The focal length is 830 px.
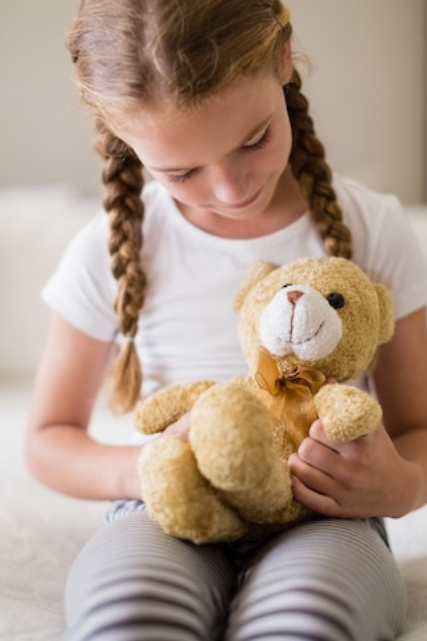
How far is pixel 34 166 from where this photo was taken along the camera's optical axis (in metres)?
2.08

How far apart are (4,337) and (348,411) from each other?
117 cm

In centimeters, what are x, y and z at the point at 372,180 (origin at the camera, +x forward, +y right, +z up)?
(186, 36, 32)

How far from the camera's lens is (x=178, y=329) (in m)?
0.96

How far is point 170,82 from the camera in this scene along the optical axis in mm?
712

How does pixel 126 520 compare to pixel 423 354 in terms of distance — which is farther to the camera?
pixel 423 354

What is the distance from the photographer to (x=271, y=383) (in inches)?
28.4

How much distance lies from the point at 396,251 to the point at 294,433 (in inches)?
11.8

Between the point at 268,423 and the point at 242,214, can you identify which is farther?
the point at 242,214

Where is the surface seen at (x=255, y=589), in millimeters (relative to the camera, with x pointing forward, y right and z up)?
(653, 33, -210)

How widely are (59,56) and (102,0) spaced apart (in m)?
1.32

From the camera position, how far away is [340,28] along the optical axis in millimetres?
1998

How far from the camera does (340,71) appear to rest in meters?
2.02

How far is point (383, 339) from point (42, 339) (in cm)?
104

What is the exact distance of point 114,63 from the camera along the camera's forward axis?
2.47 ft

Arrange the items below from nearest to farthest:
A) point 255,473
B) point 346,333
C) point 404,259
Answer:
1. point 255,473
2. point 346,333
3. point 404,259

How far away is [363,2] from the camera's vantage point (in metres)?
1.99

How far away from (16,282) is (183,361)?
847 millimetres

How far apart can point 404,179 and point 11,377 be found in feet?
3.56

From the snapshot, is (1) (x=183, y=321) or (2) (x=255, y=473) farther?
(1) (x=183, y=321)

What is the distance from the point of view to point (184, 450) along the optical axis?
2.17 ft

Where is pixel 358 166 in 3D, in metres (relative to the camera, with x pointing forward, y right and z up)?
(2.08, 0.37, 0.39)

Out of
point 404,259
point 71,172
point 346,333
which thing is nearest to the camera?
point 346,333
